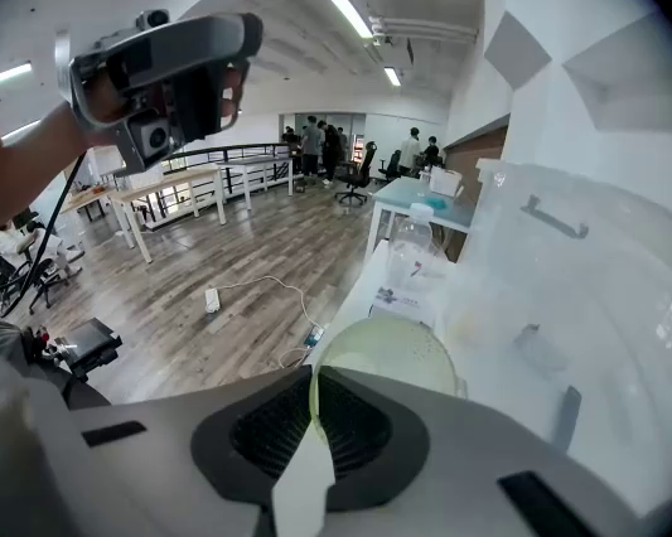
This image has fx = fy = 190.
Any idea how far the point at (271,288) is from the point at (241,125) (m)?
6.21 metres
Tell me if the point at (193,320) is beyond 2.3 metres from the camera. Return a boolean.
False
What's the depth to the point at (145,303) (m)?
1.11 metres
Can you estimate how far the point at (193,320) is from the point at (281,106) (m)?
6.21 metres
